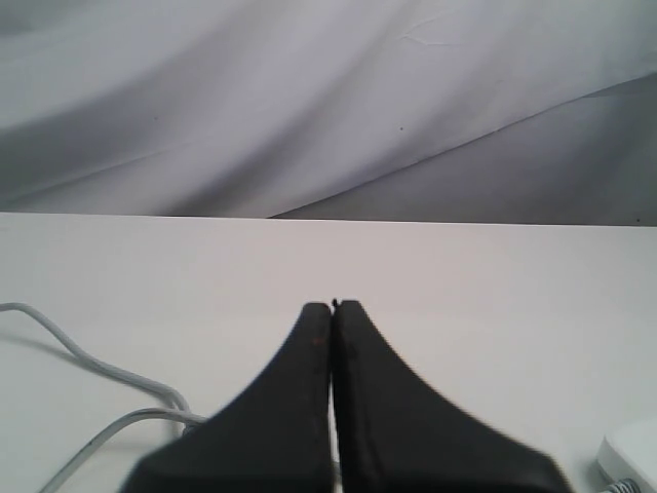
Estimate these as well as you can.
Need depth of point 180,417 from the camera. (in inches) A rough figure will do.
15
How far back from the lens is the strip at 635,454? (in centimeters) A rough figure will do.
32
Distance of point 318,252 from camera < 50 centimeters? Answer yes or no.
no
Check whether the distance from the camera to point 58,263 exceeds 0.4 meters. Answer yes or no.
yes
